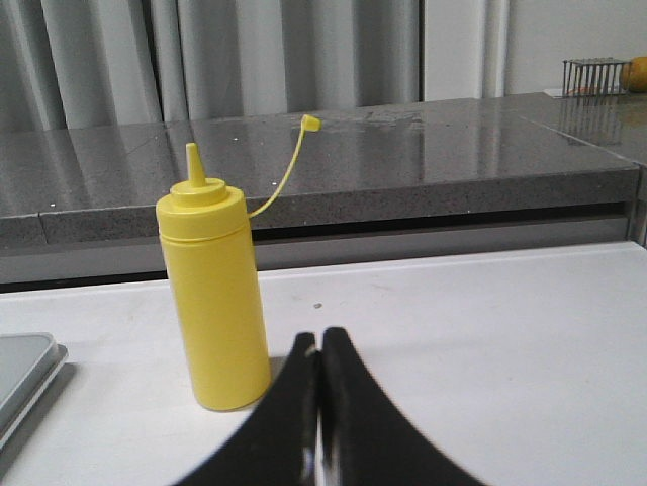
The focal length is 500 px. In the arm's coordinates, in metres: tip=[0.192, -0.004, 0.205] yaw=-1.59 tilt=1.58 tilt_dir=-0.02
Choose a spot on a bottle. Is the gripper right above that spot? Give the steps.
Bottle: pixel (205, 233)
Where the gripper would land: below the picture
Offset right in the picture ≈ -0.084 m
Offset up in the picture ≈ 0.206 m
Picture right, in the arm's axes = (cos(yaw), sin(yaw)) = (cos(-1.59), sin(-1.59)) = (-0.019, -1.000)
Picture up, in the arm's axes = (-sin(yaw), cos(yaw)) = (1.000, -0.019)
Move = offset right × picture right + offset up × picture up = -0.084 × (-0.019, -1.000) + 0.206 × (1.000, -0.019) = (0.208, 0.080) m
Goal = tip + move = (0.192, -0.004) + (0.208, 0.080) = (0.400, 0.076) m
Length of the move = √(0.208² + 0.080²) = 0.223 m
Lined up (within 0.02 m)? 0.223 ≥ 0.02, so no
